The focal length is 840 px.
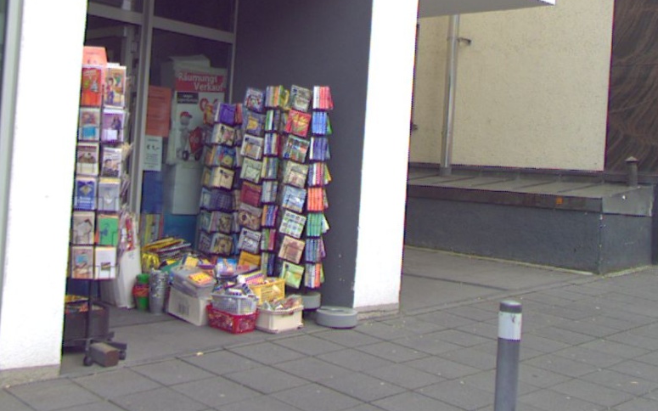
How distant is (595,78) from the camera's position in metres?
12.0

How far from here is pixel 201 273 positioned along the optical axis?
20.8 ft

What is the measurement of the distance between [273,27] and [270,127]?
107cm

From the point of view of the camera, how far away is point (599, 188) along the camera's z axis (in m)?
11.0

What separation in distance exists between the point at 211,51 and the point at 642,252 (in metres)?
5.85

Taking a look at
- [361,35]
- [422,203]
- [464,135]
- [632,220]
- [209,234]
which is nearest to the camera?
[361,35]

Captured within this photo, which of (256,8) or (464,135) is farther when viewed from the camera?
(464,135)

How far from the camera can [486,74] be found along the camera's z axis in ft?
41.5

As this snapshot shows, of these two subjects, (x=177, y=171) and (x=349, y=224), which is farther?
(x=177, y=171)

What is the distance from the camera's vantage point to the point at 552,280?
30.0 ft

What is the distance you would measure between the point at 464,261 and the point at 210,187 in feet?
13.1

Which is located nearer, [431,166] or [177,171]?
[177,171]

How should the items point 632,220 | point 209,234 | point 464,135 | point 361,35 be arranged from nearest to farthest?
point 361,35, point 209,234, point 632,220, point 464,135

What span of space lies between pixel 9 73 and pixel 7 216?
75 cm

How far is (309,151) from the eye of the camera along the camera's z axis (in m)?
6.63

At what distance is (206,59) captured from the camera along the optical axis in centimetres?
773

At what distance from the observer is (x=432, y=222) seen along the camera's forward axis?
11512 millimetres

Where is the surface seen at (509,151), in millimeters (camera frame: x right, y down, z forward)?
(2503, -752, 12402)

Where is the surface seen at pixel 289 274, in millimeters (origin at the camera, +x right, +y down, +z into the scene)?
(-318, 518, 6648)

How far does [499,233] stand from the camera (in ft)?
35.7

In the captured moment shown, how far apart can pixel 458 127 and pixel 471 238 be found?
7.73 feet

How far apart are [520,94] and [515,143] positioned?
66 centimetres

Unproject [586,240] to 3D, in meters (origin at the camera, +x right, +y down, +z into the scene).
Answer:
(2.88, 0.37, 10.19)
